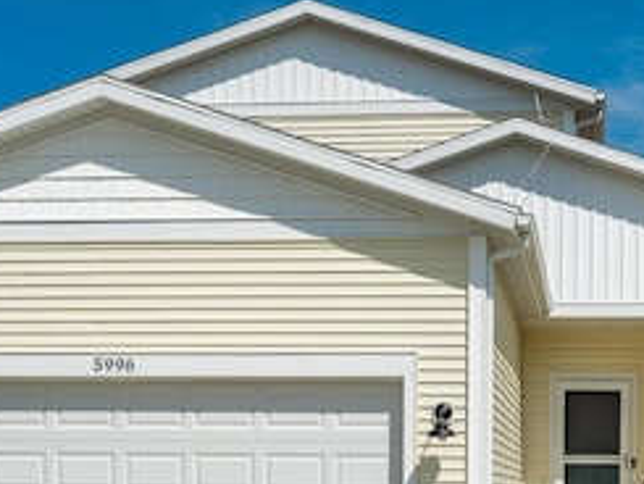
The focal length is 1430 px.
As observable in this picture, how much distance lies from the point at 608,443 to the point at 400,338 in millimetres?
6159

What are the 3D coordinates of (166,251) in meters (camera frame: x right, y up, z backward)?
(-1.31, -0.08, -12.22)

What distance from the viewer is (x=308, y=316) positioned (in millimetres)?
11938

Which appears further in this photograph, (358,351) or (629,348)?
(629,348)

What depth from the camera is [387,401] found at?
1188 cm

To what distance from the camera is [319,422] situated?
11.9m

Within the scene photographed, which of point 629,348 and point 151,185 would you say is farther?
point 629,348

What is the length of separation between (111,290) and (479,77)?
374 inches

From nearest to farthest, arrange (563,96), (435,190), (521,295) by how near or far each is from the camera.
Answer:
(435,190) → (521,295) → (563,96)

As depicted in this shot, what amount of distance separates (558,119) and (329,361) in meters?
9.63

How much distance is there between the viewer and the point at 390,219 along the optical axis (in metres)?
11.9

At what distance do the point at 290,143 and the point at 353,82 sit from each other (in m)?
9.23

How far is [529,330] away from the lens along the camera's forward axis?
17.0 meters

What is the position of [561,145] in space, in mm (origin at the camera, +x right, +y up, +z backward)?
(2741, 1099, -16370)

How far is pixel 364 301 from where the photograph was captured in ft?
39.0

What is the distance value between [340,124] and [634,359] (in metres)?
5.96

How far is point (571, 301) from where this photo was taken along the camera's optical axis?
53.1 ft

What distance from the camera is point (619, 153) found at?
1606 cm

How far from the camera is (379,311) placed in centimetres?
1186

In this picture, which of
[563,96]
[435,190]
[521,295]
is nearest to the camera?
[435,190]

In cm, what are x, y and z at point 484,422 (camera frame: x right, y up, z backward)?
(134, -148, -1167)

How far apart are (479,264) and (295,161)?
1.73 m
